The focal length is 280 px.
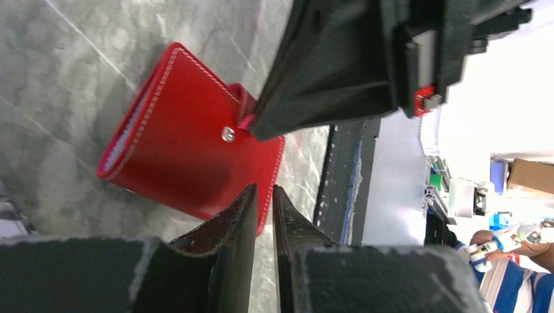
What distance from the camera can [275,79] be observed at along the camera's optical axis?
0.14 m

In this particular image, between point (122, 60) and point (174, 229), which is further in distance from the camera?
point (174, 229)

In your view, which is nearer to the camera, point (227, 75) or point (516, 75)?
point (227, 75)

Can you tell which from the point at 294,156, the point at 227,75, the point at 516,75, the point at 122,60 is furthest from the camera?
the point at 516,75

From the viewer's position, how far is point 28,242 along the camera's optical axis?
3.4 centimetres

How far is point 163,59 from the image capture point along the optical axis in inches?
5.24

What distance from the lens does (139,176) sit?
12.3 cm

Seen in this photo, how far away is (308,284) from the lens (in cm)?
3.1

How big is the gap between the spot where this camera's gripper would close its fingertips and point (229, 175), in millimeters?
27

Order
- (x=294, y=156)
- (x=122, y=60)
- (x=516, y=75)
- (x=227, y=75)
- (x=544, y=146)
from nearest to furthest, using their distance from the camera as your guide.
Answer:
(x=122, y=60)
(x=227, y=75)
(x=294, y=156)
(x=516, y=75)
(x=544, y=146)

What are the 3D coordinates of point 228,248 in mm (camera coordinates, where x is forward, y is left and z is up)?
(68, 11, -22)

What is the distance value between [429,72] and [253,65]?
0.12 m

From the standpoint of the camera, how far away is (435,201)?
2.335 ft

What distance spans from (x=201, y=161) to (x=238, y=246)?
74 millimetres

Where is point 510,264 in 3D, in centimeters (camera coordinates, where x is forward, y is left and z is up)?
(87.9, -73.9, -33.5)

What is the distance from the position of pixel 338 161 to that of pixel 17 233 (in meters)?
0.27

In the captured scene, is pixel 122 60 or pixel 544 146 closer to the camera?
pixel 122 60

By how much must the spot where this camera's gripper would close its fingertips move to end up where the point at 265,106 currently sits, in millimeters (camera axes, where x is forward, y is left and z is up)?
(0, 0, 45)

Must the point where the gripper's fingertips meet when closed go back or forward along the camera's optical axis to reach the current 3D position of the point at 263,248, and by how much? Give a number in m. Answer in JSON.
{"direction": "forward", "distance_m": 0.067}

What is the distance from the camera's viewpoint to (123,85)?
0.436 ft

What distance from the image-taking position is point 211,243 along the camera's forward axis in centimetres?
7.3

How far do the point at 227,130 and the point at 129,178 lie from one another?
6.0 cm

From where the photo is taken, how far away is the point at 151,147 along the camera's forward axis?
0.416 feet

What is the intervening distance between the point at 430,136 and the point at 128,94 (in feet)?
2.17

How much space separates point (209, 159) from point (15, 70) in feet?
0.28

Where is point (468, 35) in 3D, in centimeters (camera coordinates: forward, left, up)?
(10.0, -6.9, 4.4)

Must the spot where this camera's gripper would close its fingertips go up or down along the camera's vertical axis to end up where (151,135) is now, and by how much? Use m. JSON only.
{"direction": "up", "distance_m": 0.028}
